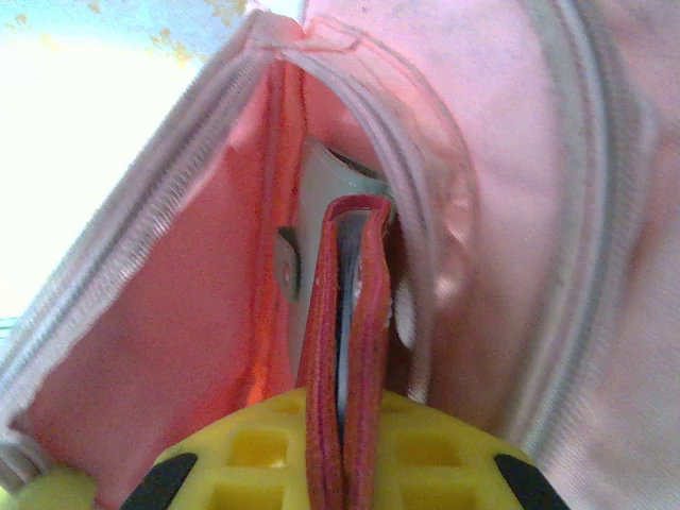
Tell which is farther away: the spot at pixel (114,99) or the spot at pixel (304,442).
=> spot at pixel (114,99)
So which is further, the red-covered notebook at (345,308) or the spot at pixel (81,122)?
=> spot at pixel (81,122)
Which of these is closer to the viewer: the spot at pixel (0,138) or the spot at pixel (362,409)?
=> spot at pixel (362,409)
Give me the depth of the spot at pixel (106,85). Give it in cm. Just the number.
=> 46.0
